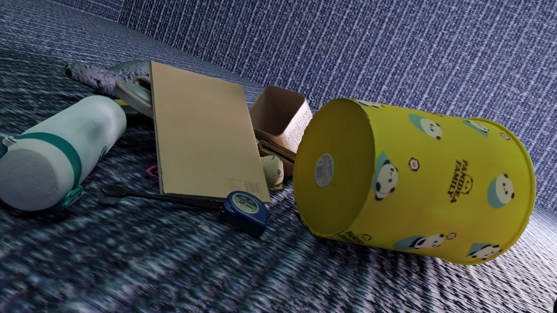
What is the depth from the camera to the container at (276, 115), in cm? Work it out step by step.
Opposite edges: (251, 106), (306, 126)
True span across the line of sight ≈ 10.4 cm
Span in pixels = √((306 - 251)² + (126 - 106)²) = 59 px
Focal length ≈ 400 px
Depth = focal length × true span / span in pixels = 400 × 10.4 / 59 = 70.5 cm
